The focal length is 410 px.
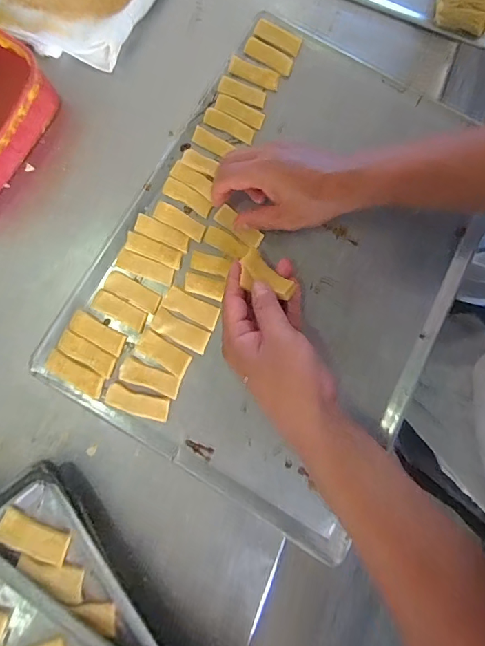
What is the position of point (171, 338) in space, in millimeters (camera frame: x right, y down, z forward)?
(-67, 3, 421)

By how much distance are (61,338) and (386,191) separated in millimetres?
330

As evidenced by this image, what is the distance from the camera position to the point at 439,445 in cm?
51.8

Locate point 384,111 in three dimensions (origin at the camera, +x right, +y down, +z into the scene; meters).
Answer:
(0.158, -0.236, 0.406)

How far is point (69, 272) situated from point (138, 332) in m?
0.09

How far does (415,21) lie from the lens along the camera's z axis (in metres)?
0.40

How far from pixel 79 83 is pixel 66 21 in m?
0.07

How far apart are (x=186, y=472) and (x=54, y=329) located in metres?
0.18

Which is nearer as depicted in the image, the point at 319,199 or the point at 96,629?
the point at 319,199

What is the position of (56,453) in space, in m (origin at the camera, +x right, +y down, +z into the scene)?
(-0.167, 0.101, 0.433)

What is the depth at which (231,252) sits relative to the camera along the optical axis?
416mm

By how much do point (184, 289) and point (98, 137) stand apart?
19.0 cm

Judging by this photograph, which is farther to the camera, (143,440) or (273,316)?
(143,440)

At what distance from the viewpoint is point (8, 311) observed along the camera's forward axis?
0.42m

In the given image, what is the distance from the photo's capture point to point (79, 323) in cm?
41.8

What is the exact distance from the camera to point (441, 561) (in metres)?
0.31

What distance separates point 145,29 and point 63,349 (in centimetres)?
35.3

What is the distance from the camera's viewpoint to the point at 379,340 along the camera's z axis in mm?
429

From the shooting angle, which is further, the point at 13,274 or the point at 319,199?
the point at 13,274

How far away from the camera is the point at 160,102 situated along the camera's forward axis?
1.365ft

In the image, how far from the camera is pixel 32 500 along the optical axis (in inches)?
15.86
